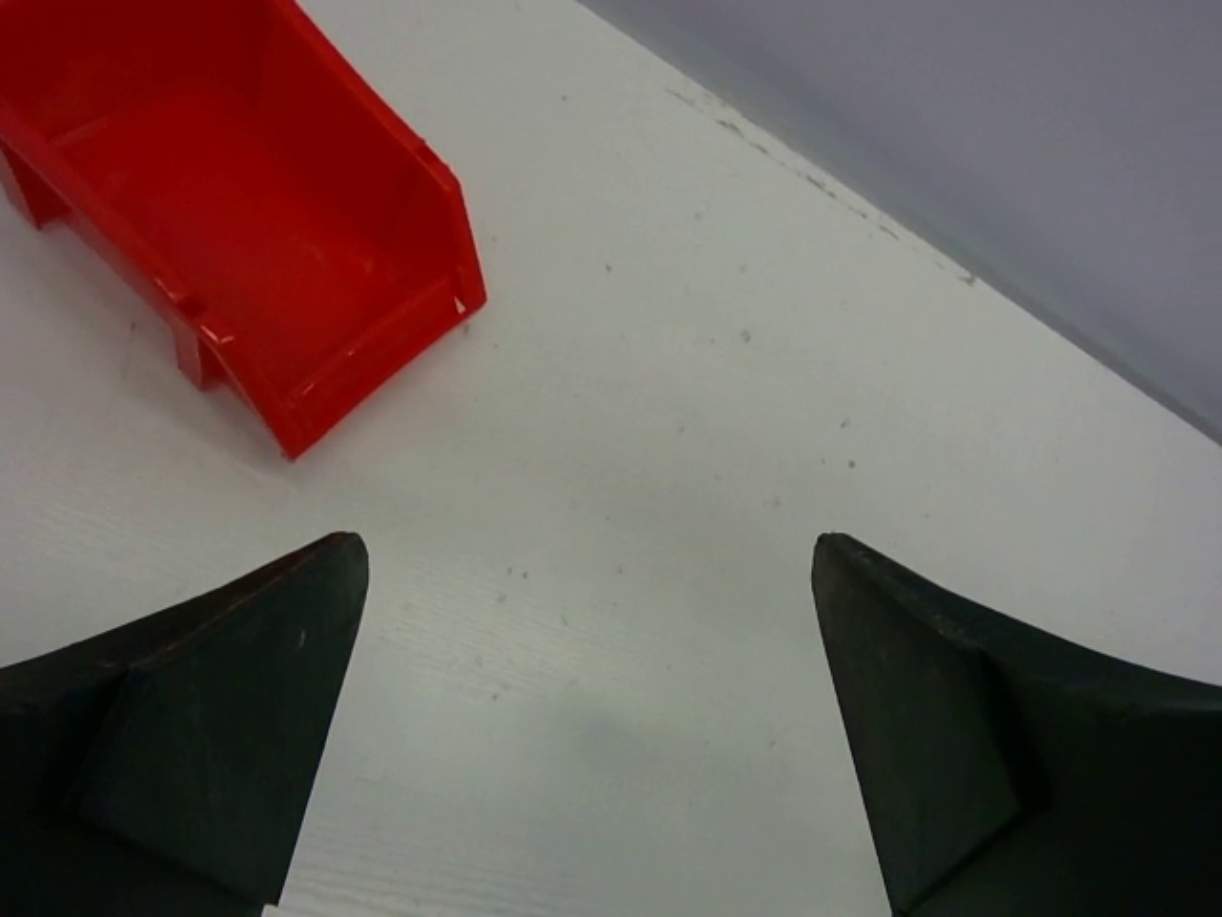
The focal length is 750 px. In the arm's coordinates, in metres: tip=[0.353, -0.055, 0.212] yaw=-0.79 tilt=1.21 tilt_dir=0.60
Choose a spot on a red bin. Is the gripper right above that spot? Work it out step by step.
Red bin: at (287, 230)
Spot straight below the gripper: (391, 658)
Error right in the picture: about -0.070 m
Error up in the picture: about 0.189 m
Picture right, in the arm's axes = (cos(yaw), sin(yaw)) = (cos(-0.79), sin(-0.79)) = (0.704, -0.710)
Picture up, in the arm's axes = (-sin(yaw), cos(yaw)) = (0.710, 0.704)
Move = error right * picture right + error up * picture up = -0.070 * (0.704, -0.710) + 0.189 * (0.710, 0.704) = (0.085, 0.183) m
New position = tip + move = (0.353, -0.055) + (0.085, 0.183) = (0.438, 0.128) m
Distance to move = sqrt(0.085^2 + 0.183^2) = 0.202 m
Lined up (within 0.02 m)? 0.202 >= 0.02, so no
